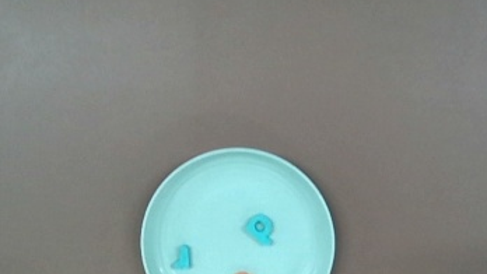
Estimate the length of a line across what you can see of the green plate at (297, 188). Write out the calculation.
Real size ≈ 19.9 cm
Edge pixels: (140, 243), (335, 243)
Size in pixels = 335 − 140 = 195 px
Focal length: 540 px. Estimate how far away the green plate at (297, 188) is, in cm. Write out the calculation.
Distance = focal length × real size / size in pixels = 540 × 19.9 / 195 = 55.1 cm
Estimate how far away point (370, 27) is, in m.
0.544
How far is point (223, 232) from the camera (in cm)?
57.2
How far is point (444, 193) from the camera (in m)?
0.569
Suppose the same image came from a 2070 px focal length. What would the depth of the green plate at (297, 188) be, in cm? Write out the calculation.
Distance = focal length × real size / size in pixels = 2070 × 19.9 / 195 = 211.2 cm
